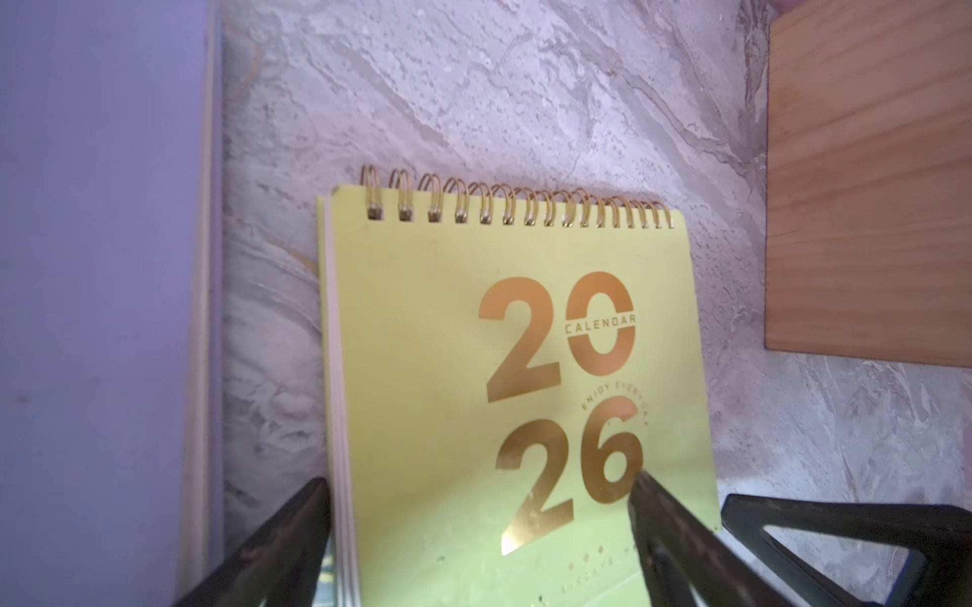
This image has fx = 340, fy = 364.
<question>Distance of the yellow-green calendar located at x=514, y=376 from the gripper fingertips?</question>
<answer>Roughly 33 millimetres</answer>
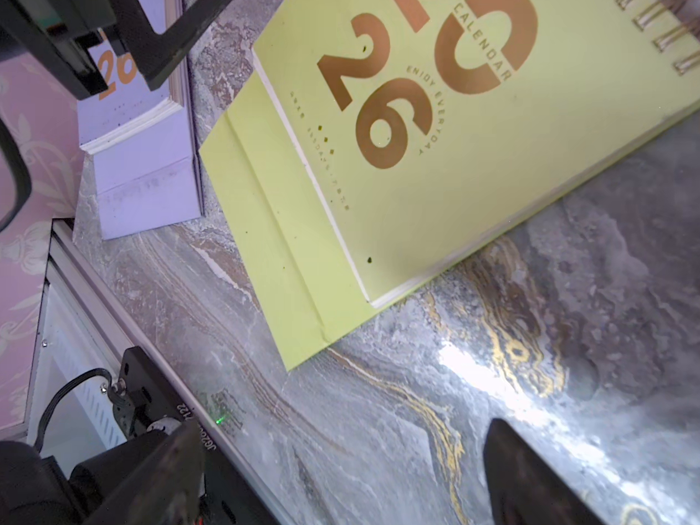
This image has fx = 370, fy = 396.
<question>Distance of the spiral binding located at x=671, y=3 from the gripper fingertips?</question>
<answer>Roughly 158 millimetres</answer>
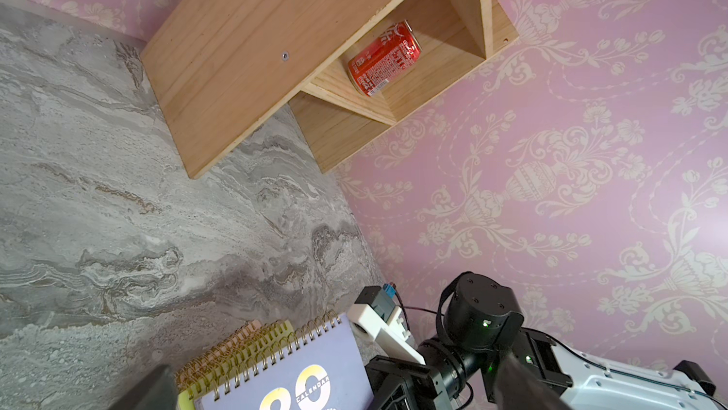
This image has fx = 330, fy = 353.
<question>Distance of the spiral binding located at x=320, y=325 from the gripper fingertips?</question>
<answer>Roughly 243 millimetres</answer>
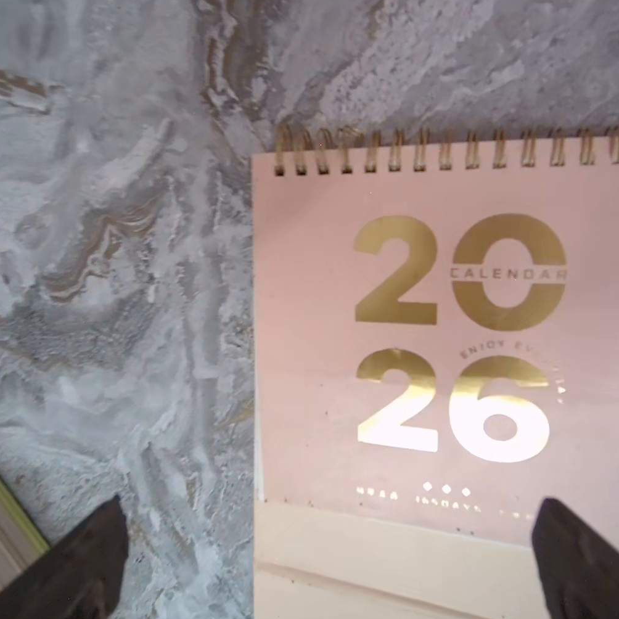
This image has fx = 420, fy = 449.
<question>Distance of the peach-pink spiral-bound calendar located at x=486, y=286 from the gripper fingertips?</question>
<answer>Roughly 89 millimetres</answer>
